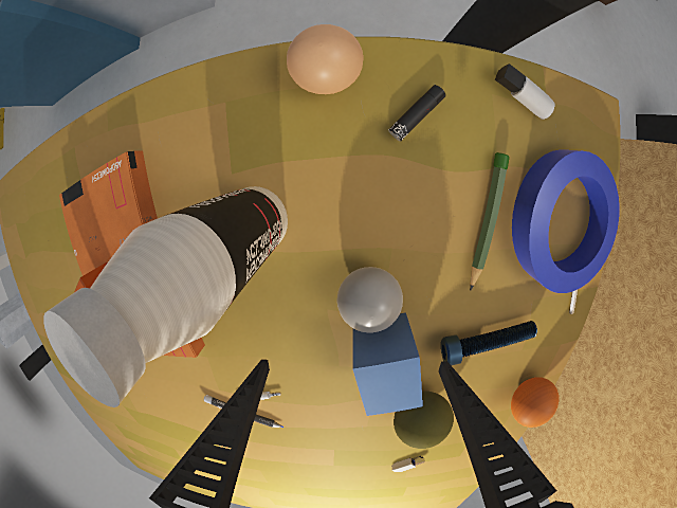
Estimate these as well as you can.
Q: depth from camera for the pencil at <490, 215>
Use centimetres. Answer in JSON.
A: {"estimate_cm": 15.9}
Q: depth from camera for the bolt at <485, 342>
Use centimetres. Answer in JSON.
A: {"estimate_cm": 18.6}
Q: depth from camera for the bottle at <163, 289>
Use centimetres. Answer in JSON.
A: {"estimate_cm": 6.2}
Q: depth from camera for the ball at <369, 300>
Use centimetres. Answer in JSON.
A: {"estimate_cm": 14.9}
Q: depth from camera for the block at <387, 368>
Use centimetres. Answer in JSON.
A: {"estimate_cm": 15.3}
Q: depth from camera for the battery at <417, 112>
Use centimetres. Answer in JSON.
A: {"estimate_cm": 13.9}
